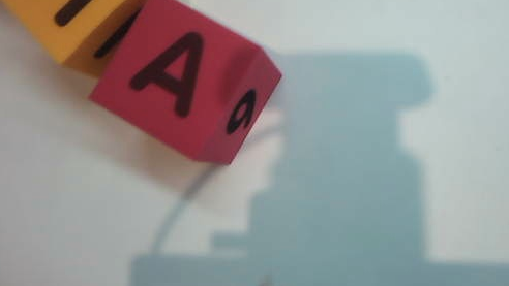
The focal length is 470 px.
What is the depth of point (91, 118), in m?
0.236
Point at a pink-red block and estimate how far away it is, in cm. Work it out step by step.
Pixel: (187, 80)
Edges: (122, 41), (255, 119)
Apparent size = √((255 − 122)² + (119 − 41)²) = 154 px
Actual size ≈ 6.5 cm
Distance = focal length × actual size ÷ apparent size = 470 × 6.5 ÷ 154 = 19.8 cm
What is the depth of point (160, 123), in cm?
18.0
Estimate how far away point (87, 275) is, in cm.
22.7
